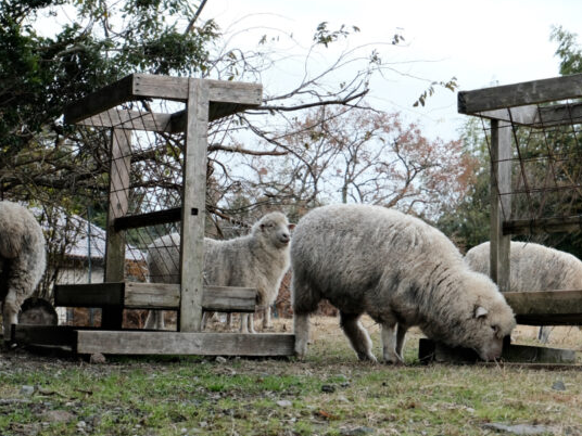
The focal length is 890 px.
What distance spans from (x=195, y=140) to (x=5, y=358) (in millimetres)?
2583

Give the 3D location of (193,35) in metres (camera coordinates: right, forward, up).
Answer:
(-1.21, 11.08, 2.29)

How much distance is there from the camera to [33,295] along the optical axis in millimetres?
11996

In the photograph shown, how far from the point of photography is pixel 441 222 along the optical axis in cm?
2540

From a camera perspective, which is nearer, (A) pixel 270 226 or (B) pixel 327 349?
(B) pixel 327 349

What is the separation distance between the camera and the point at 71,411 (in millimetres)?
4935

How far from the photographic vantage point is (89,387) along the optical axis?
583 cm

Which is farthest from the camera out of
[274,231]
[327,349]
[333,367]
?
[274,231]

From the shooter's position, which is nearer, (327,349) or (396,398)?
(396,398)

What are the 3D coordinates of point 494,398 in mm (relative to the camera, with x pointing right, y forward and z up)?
(1199, 5258, -1065)

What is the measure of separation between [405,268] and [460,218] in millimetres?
18511

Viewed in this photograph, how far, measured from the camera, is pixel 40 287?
12644 millimetres

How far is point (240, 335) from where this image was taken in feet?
26.5

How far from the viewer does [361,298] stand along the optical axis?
821 cm

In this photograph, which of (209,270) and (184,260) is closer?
(184,260)

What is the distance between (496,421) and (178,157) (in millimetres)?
6912

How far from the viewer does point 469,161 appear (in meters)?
26.4

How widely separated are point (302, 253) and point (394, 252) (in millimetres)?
906

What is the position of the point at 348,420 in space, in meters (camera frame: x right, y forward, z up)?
(0.30, 4.64, -1.05)

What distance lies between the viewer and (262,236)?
1253 centimetres

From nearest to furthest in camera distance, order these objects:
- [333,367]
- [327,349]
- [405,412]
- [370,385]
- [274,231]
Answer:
[405,412] < [370,385] < [333,367] < [327,349] < [274,231]

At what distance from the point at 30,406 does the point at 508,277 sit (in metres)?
4.99

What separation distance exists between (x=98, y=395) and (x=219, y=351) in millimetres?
2551
